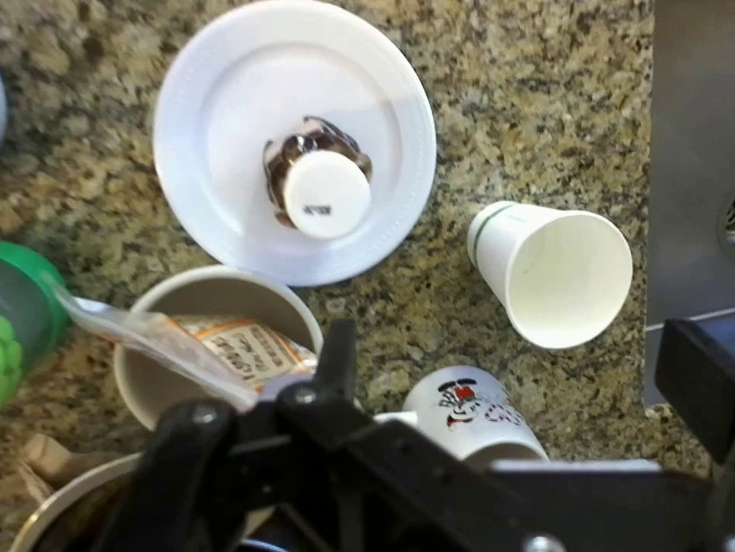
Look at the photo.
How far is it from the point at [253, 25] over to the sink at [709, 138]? Somewhere around 54.8 centimeters.
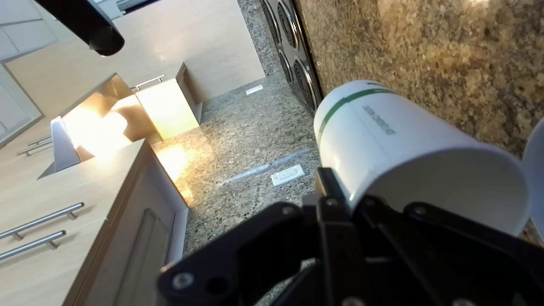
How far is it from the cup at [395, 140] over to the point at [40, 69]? Somewhere around 269.7 centimeters.
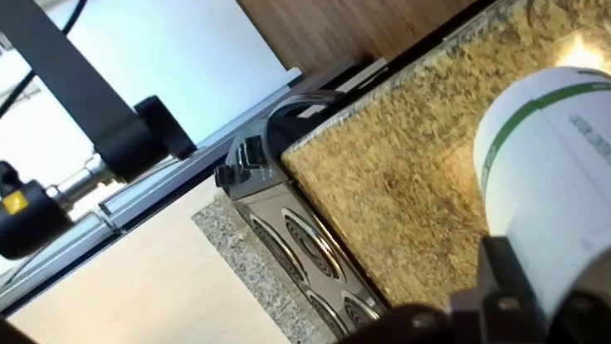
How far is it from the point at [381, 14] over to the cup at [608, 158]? Somewhere around 266.3 centimeters.
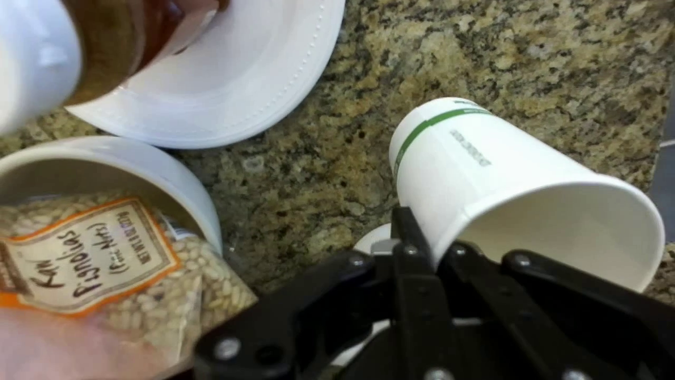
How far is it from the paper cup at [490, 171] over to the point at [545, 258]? Somewhere around 3.5 centimeters.
